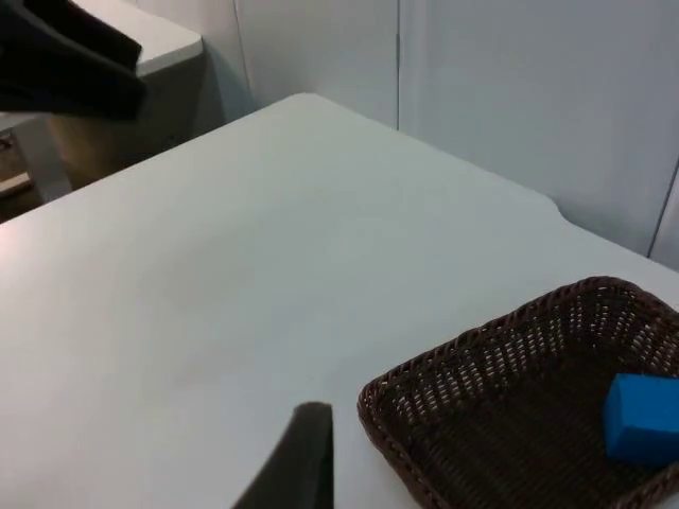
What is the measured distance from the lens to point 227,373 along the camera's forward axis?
635mm

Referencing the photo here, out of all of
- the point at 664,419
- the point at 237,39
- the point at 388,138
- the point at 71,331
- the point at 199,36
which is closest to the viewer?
the point at 664,419

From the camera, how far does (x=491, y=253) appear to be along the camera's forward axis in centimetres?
75.4

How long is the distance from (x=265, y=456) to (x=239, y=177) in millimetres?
464

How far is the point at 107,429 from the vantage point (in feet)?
1.94

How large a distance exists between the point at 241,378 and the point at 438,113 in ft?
1.57

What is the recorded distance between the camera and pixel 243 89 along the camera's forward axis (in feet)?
4.12

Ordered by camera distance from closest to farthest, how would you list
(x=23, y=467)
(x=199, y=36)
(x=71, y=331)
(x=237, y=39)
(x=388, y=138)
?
1. (x=23, y=467)
2. (x=71, y=331)
3. (x=388, y=138)
4. (x=237, y=39)
5. (x=199, y=36)

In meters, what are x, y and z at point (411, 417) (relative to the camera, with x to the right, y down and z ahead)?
(0.062, 0.123, 0.552)

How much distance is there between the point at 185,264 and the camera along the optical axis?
769 millimetres

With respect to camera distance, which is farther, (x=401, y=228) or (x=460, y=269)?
(x=401, y=228)

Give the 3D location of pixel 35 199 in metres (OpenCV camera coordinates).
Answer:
(-0.608, -0.147, 1.311)

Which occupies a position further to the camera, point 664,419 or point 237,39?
point 237,39

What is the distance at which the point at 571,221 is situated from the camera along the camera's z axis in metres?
0.82

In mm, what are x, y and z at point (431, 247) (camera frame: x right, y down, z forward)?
(111, -30, 770)

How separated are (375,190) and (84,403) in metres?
0.45

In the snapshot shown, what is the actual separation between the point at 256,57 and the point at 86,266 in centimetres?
56.8

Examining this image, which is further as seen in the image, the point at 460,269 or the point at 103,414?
the point at 460,269

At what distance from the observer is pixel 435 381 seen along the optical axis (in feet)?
1.81

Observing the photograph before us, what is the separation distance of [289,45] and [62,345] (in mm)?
639

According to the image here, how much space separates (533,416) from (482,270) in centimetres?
21.2

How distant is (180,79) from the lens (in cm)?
134.9

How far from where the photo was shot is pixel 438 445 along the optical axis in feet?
1.78
